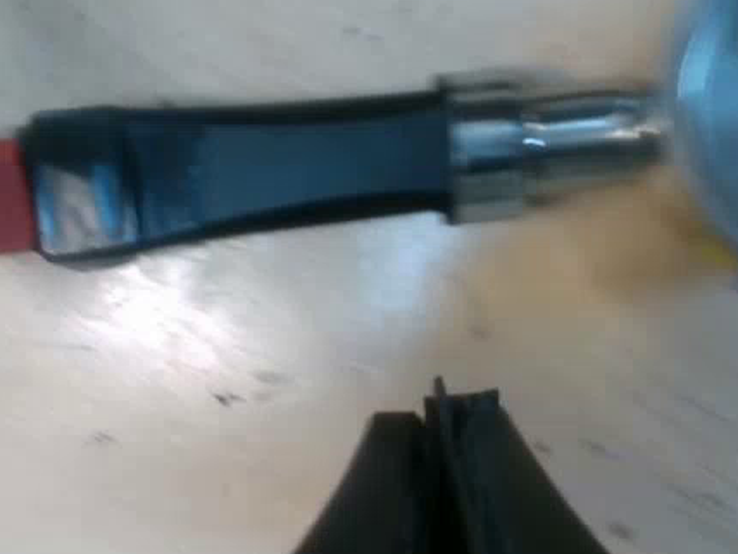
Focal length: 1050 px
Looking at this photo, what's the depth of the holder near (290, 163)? Roughly 17.6 cm.
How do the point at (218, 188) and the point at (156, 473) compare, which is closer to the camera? The point at (218, 188).
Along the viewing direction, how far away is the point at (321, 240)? Roughly 20.1 cm.
